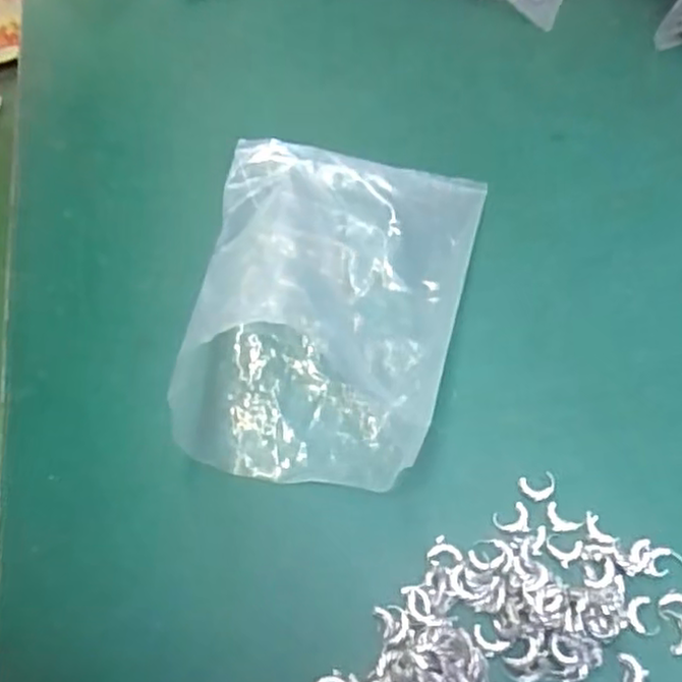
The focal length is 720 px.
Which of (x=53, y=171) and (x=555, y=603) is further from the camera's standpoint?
(x=53, y=171)

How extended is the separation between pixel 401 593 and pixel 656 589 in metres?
0.097

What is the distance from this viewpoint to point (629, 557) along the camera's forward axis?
0.922 ft

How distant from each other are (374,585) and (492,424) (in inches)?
3.52

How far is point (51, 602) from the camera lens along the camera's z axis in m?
0.286

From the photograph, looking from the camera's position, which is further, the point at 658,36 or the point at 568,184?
the point at 658,36

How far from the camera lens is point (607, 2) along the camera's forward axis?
19.90 inches

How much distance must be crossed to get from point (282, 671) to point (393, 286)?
0.619 feet

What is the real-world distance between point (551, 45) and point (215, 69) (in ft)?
0.747

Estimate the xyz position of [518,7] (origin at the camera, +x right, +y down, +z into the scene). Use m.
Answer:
(0.124, -0.233, 0.501)

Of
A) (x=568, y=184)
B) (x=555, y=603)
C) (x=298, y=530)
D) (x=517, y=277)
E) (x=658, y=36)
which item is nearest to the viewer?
(x=555, y=603)

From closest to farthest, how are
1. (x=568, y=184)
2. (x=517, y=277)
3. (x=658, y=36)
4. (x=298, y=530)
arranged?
(x=298, y=530), (x=517, y=277), (x=568, y=184), (x=658, y=36)

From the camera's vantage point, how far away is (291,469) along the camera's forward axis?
315 millimetres

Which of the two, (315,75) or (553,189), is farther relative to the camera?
(315,75)

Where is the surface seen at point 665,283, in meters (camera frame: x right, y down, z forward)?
(0.162, -0.029, 0.359)

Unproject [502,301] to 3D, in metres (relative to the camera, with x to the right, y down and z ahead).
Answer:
(0.081, -0.020, 0.362)

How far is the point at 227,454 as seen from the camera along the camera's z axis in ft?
1.056

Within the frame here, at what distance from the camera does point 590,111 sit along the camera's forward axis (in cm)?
44.2

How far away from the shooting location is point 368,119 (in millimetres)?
451

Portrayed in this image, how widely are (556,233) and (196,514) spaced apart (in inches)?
9.32

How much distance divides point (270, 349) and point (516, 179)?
6.96 inches

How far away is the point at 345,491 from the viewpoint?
306mm

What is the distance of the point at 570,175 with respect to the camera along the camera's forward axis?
41.4 cm
